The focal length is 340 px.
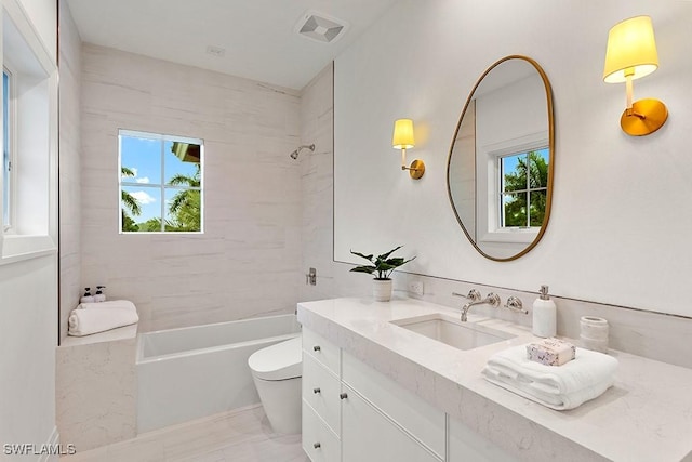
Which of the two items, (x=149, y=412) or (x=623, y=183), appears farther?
(x=149, y=412)

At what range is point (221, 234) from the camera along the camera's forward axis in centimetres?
316

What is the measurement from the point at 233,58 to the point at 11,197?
1.87 metres

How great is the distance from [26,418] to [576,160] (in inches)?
100

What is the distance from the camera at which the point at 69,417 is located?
2.06 metres

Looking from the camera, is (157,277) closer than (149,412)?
No

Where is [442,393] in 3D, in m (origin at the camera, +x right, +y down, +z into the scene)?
(0.27, 0.46, 0.97)

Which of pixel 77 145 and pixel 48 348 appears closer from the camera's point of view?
pixel 48 348

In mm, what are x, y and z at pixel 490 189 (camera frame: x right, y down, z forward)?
(674, -192, 1609)

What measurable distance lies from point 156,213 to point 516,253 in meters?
3.37

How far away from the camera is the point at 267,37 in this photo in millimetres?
2568

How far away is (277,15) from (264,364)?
2.30 meters

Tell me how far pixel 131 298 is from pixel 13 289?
149 centimetres

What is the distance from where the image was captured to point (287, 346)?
252 cm

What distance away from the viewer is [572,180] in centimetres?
129

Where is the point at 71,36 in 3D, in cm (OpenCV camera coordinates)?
(-185, -131, 232)

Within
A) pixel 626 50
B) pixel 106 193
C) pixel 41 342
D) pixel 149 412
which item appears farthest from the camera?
pixel 106 193

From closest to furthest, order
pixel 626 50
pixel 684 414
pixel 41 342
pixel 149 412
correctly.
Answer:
pixel 684 414
pixel 626 50
pixel 41 342
pixel 149 412

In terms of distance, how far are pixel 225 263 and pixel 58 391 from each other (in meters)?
1.44

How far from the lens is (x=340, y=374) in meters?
1.52

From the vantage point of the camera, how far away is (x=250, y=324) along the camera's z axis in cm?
322

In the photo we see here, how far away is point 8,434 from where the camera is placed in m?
1.35

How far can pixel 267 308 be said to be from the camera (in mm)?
3357
